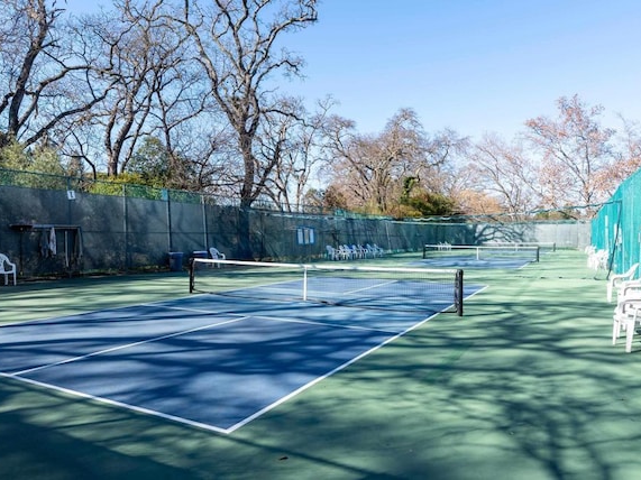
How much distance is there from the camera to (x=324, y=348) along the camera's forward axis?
6632 millimetres

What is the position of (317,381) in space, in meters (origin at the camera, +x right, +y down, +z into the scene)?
(-0.03, 1.40, 5.14)

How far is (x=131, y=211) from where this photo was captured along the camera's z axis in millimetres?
18788

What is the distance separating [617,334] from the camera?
22.9ft

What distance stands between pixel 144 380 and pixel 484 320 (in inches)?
230

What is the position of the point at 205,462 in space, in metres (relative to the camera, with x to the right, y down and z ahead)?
(-0.73, 1.43, 3.32)

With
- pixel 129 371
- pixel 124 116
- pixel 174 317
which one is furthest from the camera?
pixel 124 116

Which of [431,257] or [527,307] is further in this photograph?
[431,257]

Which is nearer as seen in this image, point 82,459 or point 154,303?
point 82,459

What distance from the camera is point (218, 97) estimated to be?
3123 centimetres

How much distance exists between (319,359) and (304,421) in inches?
77.3

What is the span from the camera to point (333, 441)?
12.1ft

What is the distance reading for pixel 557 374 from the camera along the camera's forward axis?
5532 millimetres

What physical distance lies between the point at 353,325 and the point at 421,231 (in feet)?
123

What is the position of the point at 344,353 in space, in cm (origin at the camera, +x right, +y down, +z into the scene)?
(28, 138, 634)

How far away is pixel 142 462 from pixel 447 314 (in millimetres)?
7019

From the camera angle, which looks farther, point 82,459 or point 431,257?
point 431,257

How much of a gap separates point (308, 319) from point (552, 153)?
160ft

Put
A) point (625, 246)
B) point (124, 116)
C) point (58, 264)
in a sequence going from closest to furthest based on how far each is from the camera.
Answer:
point (625, 246), point (58, 264), point (124, 116)

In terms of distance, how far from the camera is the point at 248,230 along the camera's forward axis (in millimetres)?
24236

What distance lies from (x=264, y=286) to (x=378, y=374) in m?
9.11

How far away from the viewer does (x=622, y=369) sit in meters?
5.67

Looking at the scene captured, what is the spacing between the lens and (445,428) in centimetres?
396
